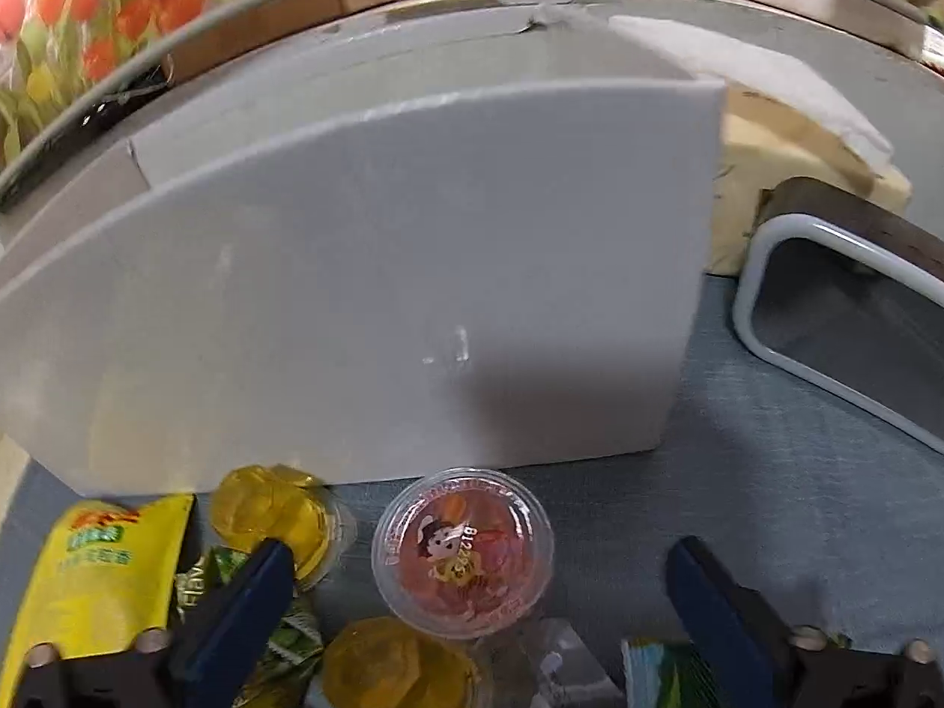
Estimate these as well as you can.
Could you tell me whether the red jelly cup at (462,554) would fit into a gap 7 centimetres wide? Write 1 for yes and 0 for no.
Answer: 1
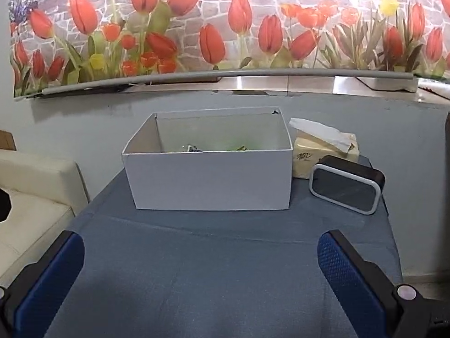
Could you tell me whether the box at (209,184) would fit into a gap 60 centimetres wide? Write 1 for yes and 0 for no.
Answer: 1
